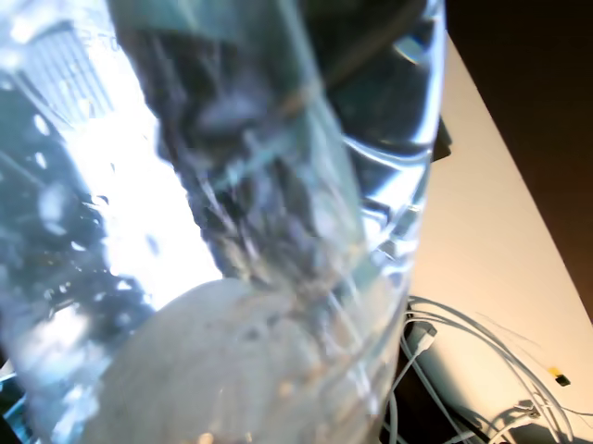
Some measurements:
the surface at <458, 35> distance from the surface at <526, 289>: 158 mm
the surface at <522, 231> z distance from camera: 209 mm
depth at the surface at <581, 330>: 206 mm
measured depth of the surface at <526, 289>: 225 mm
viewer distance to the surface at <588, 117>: 154 mm
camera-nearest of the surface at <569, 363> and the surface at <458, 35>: the surface at <458, 35>
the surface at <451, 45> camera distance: 189 mm
